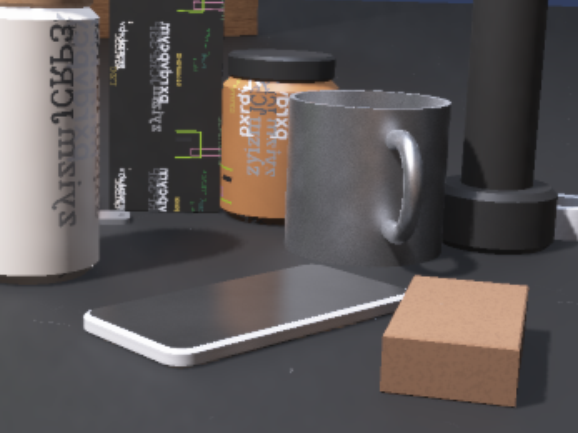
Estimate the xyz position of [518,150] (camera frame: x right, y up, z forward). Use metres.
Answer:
(0.130, 0.037, 0.667)

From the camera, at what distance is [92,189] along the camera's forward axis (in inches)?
22.88

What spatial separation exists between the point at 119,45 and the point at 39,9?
178 millimetres

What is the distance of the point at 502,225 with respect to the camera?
25.99 inches

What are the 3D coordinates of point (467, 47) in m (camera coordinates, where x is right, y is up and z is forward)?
(0.362, 0.343, 2.400)

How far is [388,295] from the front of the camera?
0.546 meters

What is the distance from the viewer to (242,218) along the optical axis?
0.725m

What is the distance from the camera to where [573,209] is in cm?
70.7

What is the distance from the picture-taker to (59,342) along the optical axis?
490 millimetres

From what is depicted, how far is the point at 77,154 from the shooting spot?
567mm

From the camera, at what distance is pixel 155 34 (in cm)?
72.3

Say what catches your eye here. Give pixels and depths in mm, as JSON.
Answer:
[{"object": "jar", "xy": [264, 127], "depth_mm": 703}, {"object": "phone", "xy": [242, 313], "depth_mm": 510}]
